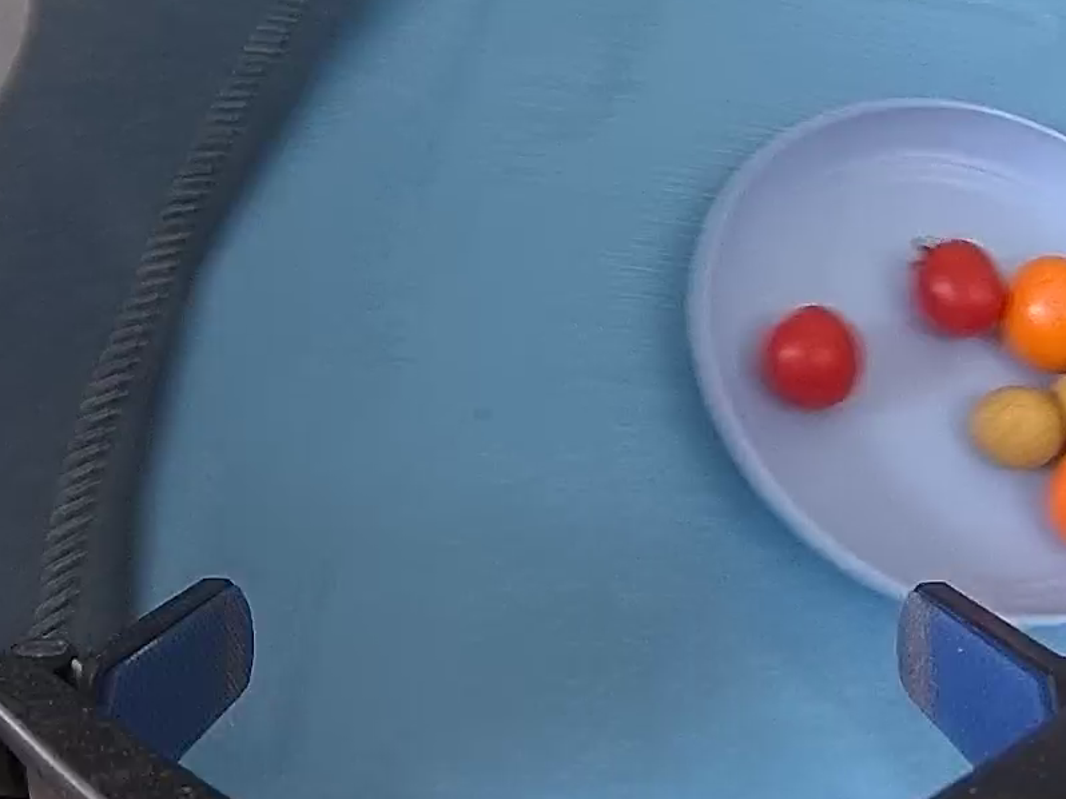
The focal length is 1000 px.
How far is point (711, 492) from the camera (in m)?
0.294
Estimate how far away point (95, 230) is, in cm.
26.4
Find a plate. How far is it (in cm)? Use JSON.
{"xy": [879, 480], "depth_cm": 29.1}
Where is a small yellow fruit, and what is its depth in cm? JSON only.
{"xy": [1021, 430], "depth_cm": 28.1}
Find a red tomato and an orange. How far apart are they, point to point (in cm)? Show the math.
Red tomato: pixel (812, 353), depth ≈ 29.2 cm
Orange: pixel (1058, 317), depth ≈ 29.1 cm
Difference across the image ≈ 8.3 cm
Depth difference = 29.2 − 29.1 = 0.1 cm
Distance = √(difference across the image² + depth difference²) = √(8.3² + 0.1²) = 8.3 cm
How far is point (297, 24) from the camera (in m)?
0.368
